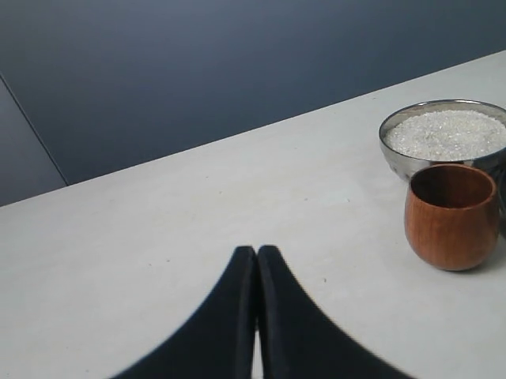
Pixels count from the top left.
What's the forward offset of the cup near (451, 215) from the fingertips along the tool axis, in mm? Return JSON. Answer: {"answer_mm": 174}
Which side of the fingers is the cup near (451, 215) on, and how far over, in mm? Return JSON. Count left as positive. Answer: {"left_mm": -154}
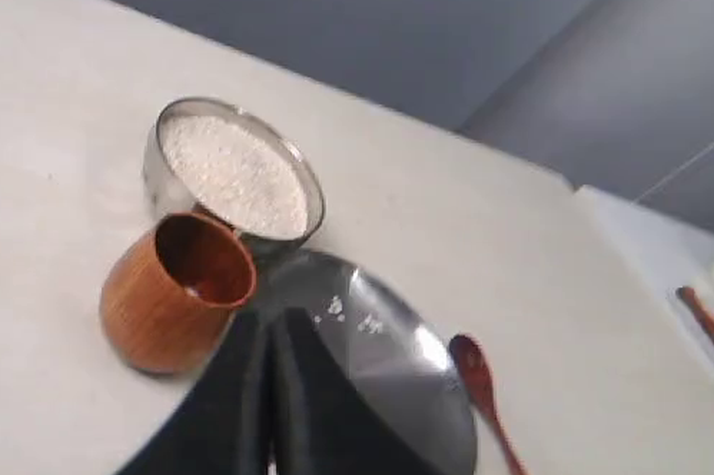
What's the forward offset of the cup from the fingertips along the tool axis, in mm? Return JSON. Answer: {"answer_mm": 214}
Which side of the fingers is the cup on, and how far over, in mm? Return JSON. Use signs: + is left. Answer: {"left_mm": 46}
